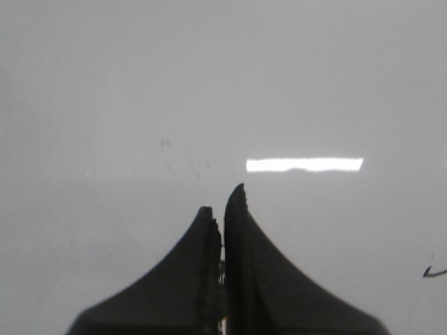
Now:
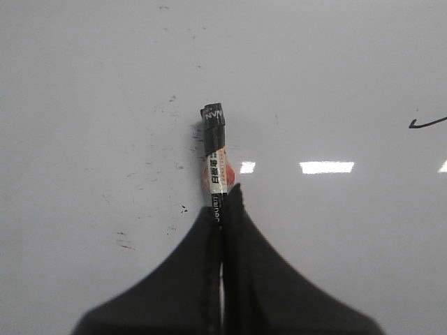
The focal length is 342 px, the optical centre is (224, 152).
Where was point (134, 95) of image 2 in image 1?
[137, 242]
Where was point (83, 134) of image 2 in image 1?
[85, 284]
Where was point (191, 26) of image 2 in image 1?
[196, 165]
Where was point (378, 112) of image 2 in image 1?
[393, 259]
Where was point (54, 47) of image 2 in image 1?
[53, 191]
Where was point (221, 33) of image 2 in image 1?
[227, 173]
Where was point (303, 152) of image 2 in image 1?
hidden
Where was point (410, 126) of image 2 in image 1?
[424, 275]
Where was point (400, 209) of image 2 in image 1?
out of view
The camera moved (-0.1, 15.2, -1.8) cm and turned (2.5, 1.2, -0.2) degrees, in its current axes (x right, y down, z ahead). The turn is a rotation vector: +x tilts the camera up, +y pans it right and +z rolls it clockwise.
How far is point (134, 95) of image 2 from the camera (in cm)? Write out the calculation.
Same point in image 1: (137, 242)
Lens distortion: small
Corrected for the turn = (137, 242) rotated by (-2.5, -1.2, 0.2) degrees = (128, 258)
Disparity in y = 258 - 95 = 163 px
Pixels from centre = 258 - 152 = 106 px
Depth = (focal length × move down - pixels from centre × move ahead) / disparity = (342 × 15.2 - 106 × (-1.8)) / 163 = (5198.4 - (-190.8)) / 163 = 5389.2 / 163 = 33.1 cm
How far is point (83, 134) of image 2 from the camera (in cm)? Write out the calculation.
Same point in image 1: (85, 284)
Lens distortion: small
Corrected for the turn = (85, 284) rotated by (-2.5, -1.2, 0.2) degrees = (73, 302)
Disparity in y = 302 - 134 = 168 px
Pixels from centre = 302 - 152 = 150 px
Depth = (focal length × move down - pixels from centre × move ahead) / disparity = (342 × 15.2 - 150 × (-1.8)) / 168 = (5198.4 - (-270)) / 168 = 5468.4 / 168 = 32.5 cm
